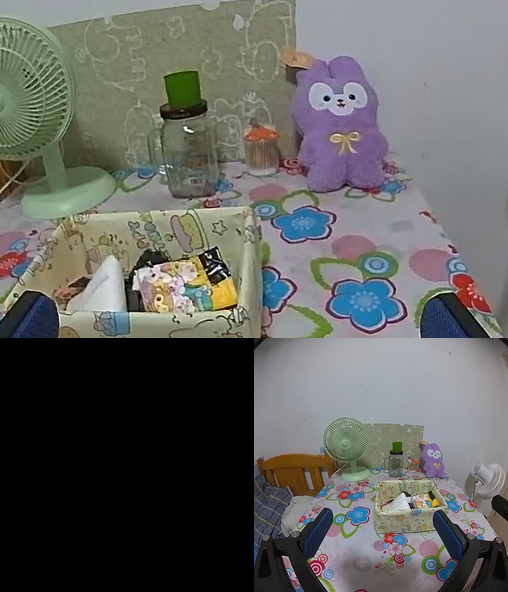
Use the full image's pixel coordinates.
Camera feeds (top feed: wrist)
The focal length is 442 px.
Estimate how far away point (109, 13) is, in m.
0.712
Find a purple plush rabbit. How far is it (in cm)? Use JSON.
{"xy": [340, 128], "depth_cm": 63.9}
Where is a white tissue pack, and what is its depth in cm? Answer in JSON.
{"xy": [103, 289], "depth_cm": 33.9}
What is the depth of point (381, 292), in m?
0.427
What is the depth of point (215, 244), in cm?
43.0
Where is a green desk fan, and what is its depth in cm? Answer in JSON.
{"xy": [14, 110], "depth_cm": 54.6}
